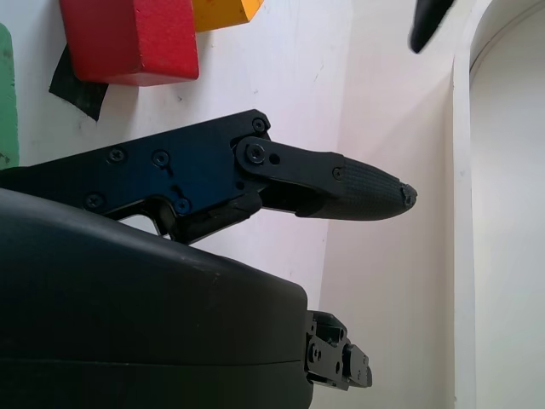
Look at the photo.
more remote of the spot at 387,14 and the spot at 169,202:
spot at 387,14
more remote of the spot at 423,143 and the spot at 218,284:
spot at 423,143
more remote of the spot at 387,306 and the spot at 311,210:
spot at 387,306
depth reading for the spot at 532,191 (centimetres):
50.4
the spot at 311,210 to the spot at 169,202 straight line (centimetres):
4.2
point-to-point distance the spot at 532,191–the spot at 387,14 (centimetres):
42.5
